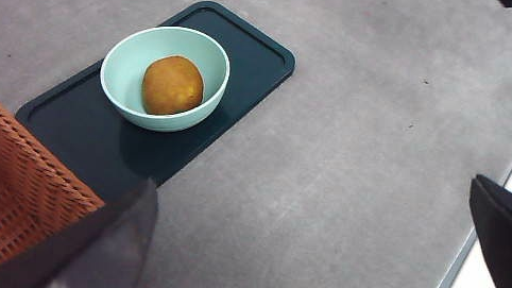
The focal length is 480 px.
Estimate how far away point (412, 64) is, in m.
0.61
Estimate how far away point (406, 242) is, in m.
0.45
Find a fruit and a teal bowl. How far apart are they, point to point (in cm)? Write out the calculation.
Fruit: pixel (172, 81), depth ≈ 47.7 cm
Teal bowl: pixel (124, 65), depth ≈ 49.2 cm
Gap in the image plane ≈ 5.5 cm
Depth gap = 49.2 − 47.7 = 1.5 cm
Distance = √(gap in the image plane² + depth gap²) = √(5.5² + 1.5²) = 5.7 cm
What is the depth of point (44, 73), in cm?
52.4
